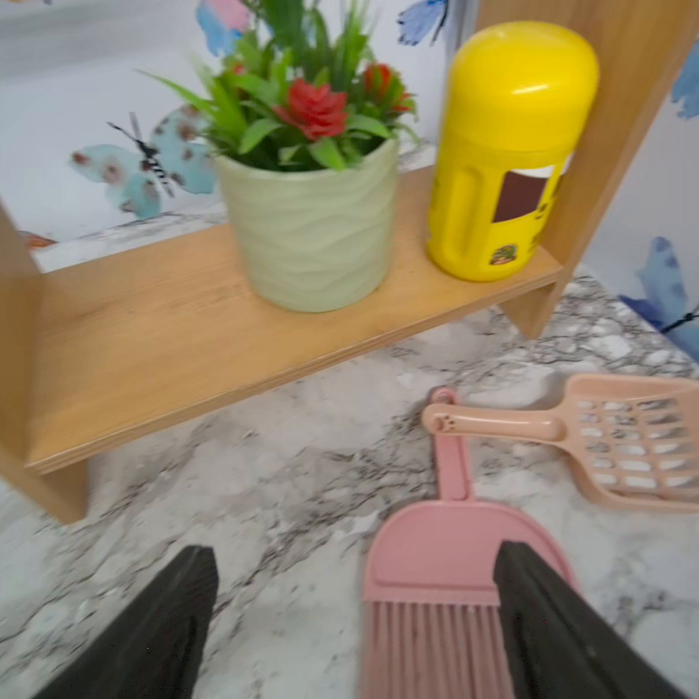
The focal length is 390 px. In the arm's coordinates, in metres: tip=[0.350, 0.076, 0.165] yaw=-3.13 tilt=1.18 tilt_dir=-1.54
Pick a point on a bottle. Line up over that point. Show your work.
Bottle: at (525, 66)
Going straight down, the gripper lands at: (357, 650)
Error right in the picture: about 0.085 m
Error up in the picture: about 0.191 m
Picture right, in the arm's axes = (cos(yaw), sin(yaw)) = (cos(-3.13), sin(-3.13)) = (-1.000, -0.012)
Picture up, in the arm's axes = (-sin(yaw), cos(yaw)) = (0.012, -1.000)
Move = error right * picture right + error up * picture up = 0.085 * (-1.000, -0.012) + 0.191 * (0.012, -1.000) = (-0.083, -0.192) m
Goal = tip + move = (0.350, 0.076) + (-0.083, -0.192) = (0.267, -0.116) m
Length of the move = sqrt((-0.083)^2 + (-0.192)^2) = 0.209 m
Already lined up (within 0.02 m)? 0.209 >= 0.02, so no
